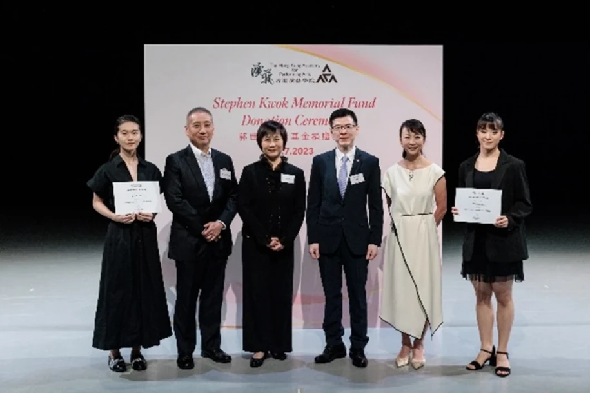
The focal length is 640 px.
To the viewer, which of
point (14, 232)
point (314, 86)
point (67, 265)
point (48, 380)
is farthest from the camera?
point (14, 232)

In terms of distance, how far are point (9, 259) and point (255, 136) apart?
14.5 feet

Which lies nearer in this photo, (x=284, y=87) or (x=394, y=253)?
(x=394, y=253)

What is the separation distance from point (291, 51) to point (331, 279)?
1.71m

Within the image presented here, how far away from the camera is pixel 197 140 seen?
3.97m

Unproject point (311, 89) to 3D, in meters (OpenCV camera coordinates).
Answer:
(0.12, -0.78, 4.67)

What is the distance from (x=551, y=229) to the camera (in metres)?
9.99

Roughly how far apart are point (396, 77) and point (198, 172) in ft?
5.45

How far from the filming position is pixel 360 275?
397cm

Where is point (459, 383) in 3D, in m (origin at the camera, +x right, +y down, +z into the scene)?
(0.92, 1.04, 3.58)

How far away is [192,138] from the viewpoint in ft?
13.1

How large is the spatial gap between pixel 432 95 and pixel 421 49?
1.11 ft

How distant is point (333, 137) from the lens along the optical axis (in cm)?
408

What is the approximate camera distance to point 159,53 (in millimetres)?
4609

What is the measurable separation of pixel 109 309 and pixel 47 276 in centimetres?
321

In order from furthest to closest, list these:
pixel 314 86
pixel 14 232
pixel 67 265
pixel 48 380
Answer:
pixel 14 232 → pixel 67 265 → pixel 314 86 → pixel 48 380

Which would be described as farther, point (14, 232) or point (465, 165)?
point (14, 232)

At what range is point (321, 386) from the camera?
3547 millimetres

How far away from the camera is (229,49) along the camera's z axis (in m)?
4.64

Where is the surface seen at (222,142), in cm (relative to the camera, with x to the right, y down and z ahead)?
(-53, -40, 470)

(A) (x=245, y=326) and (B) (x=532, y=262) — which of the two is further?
(B) (x=532, y=262)

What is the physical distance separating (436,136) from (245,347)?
204cm

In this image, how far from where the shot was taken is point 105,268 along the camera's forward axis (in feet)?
12.4
